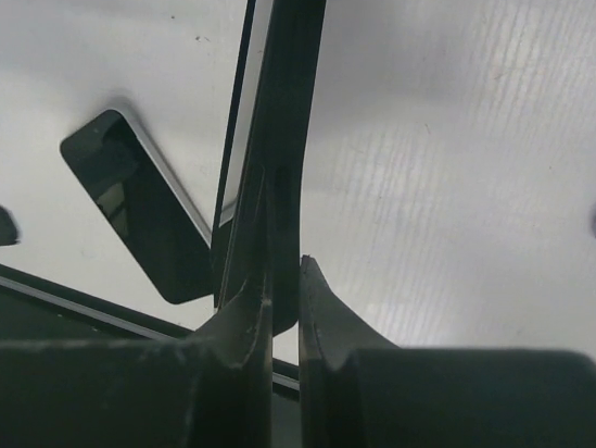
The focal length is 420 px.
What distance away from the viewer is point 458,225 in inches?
9.49

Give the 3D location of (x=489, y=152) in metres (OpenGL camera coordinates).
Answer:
(0.099, 0.037, -0.219)

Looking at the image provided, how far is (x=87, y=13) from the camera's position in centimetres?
24.7

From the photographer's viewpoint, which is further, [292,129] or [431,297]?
[431,297]

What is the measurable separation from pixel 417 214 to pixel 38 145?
0.271 metres

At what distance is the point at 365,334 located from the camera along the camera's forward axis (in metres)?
0.082

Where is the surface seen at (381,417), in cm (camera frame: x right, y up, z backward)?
(0.6, -1.4, -3.1)

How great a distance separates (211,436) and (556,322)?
0.265 metres

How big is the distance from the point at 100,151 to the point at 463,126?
22.8 cm

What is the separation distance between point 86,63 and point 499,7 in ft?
0.778

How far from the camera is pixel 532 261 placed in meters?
0.238

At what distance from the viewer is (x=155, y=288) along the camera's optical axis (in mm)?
330

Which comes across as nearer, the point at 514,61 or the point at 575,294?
the point at 514,61

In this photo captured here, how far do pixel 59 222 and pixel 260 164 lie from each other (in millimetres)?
283

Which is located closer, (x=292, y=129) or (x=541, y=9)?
(x=292, y=129)

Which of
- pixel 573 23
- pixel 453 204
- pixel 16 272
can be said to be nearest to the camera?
pixel 573 23

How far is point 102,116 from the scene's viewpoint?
270 millimetres

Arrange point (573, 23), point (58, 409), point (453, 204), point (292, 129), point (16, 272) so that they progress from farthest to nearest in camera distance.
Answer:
point (16, 272) > point (453, 204) > point (573, 23) > point (292, 129) > point (58, 409)

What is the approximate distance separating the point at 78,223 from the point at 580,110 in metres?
0.337

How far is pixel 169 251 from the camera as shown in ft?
1.002

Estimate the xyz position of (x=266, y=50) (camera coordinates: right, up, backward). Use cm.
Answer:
(-0.8, 4.5, -11.0)

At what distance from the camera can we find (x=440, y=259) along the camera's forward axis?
25.4cm

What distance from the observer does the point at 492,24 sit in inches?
7.59
